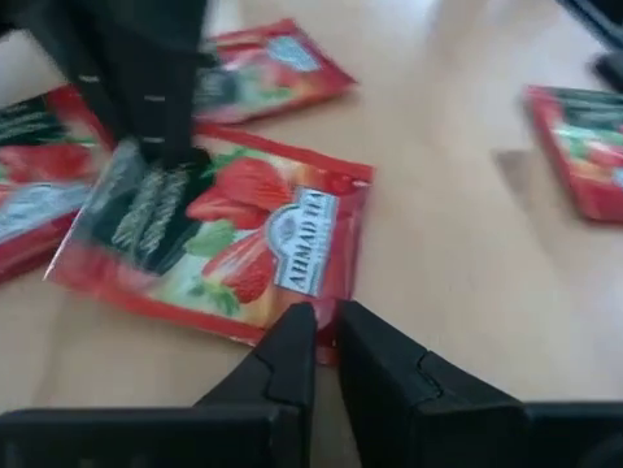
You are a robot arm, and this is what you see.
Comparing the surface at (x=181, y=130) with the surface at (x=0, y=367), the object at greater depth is the surface at (x=181, y=130).
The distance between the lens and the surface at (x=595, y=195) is 127 mm.
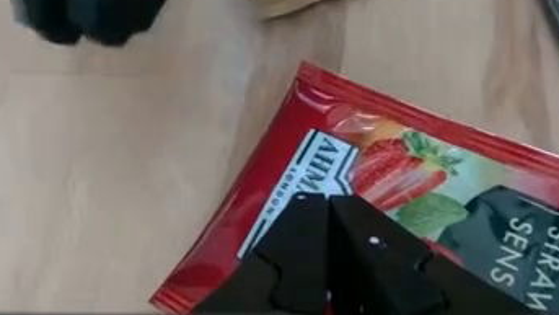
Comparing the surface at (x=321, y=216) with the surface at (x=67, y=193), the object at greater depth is the surface at (x=67, y=193).
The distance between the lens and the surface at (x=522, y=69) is 116 mm.
